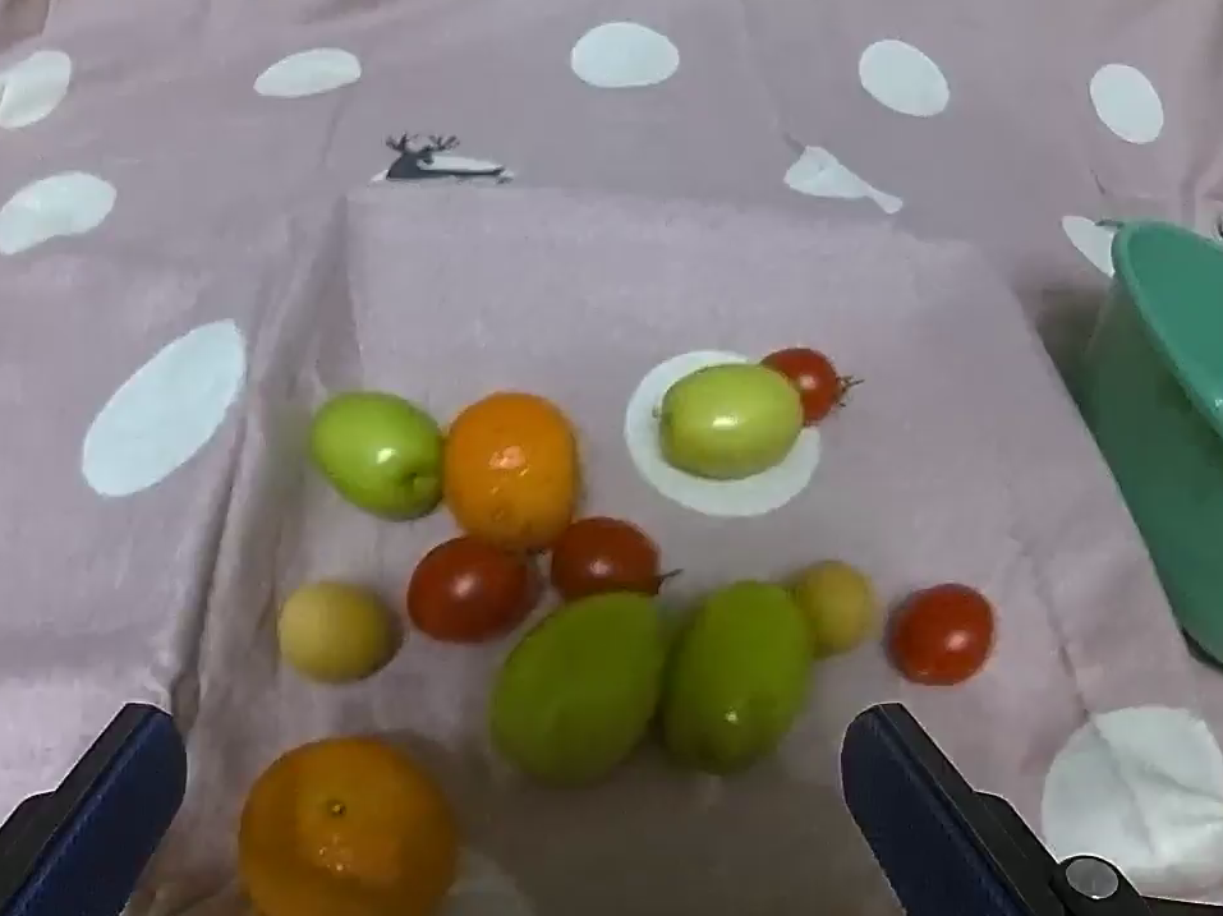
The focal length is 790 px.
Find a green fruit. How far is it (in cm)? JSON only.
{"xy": [576, 689], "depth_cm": 16.7}
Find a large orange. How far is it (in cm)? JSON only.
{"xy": [349, 845], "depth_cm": 13.4}
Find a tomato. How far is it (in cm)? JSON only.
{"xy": [939, 643], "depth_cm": 18.7}
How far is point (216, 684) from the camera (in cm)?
17.9
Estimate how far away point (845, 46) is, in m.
0.453
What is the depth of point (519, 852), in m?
0.172
